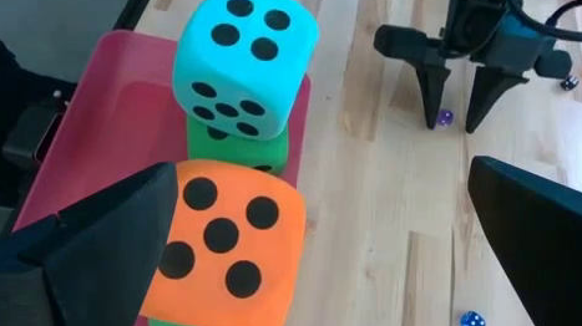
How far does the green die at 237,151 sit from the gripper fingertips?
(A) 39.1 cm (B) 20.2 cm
B

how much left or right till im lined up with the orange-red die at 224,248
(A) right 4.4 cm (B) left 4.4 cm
B

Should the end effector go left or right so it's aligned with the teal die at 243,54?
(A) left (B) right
A

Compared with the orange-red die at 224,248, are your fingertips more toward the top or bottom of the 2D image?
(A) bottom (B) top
B

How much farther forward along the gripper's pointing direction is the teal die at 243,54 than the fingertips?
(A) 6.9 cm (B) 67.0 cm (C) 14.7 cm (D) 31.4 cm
C

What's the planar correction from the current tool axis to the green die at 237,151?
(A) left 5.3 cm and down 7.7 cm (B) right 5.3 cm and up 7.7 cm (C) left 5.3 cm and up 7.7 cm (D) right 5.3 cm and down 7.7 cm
A

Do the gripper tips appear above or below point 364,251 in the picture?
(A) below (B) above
B

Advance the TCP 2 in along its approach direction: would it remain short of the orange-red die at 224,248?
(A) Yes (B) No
A

